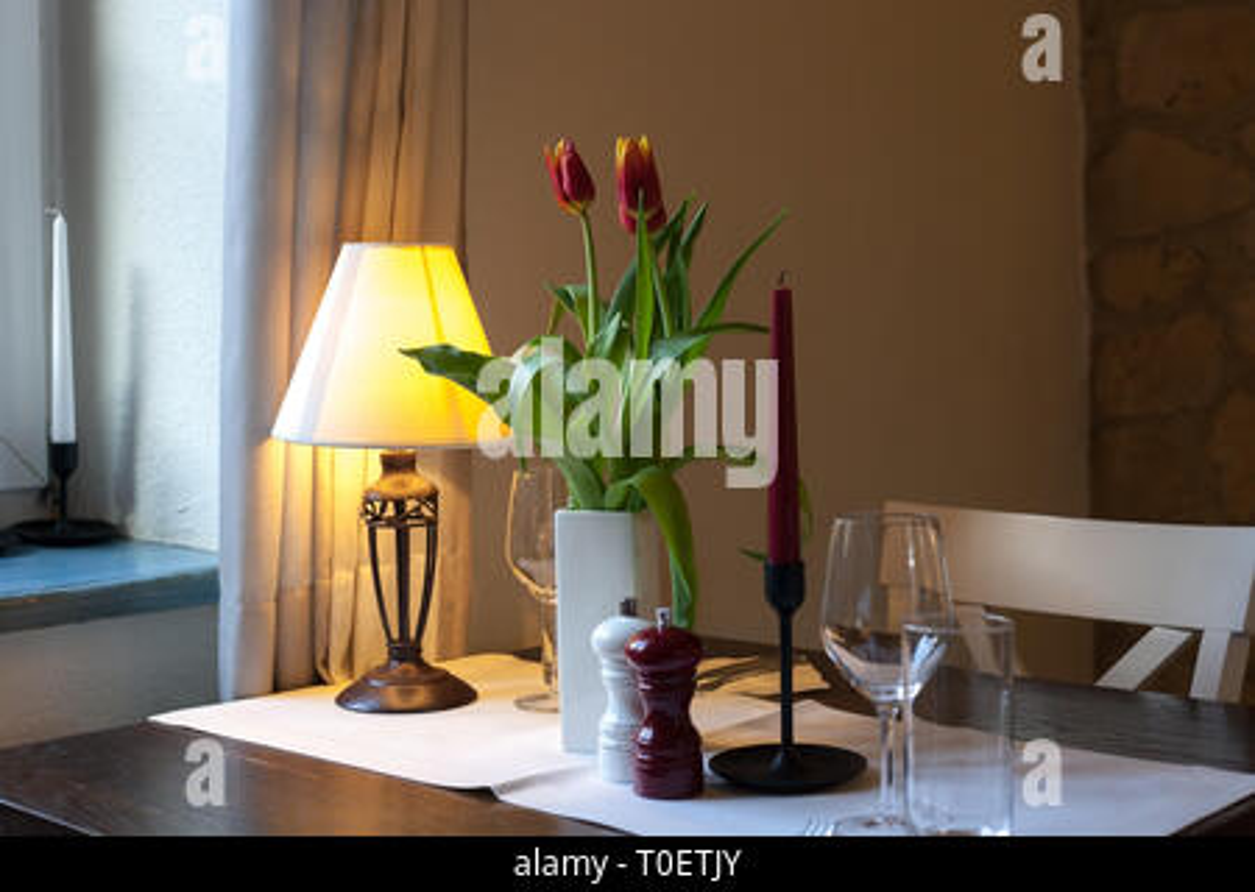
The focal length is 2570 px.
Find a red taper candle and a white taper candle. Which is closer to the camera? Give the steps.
Red taper candle: pixel (785, 441), depth ≈ 172.7 cm
White taper candle: pixel (62, 341), depth ≈ 232.8 cm
Comparison: 172.7 < 232.8
Answer: red taper candle
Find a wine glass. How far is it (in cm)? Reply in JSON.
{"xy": [874, 628], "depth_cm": 162.8}
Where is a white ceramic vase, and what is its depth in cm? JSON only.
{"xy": [595, 597], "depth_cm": 183.2}
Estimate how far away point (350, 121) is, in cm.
214.0
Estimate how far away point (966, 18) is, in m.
3.15
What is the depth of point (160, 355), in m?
2.33
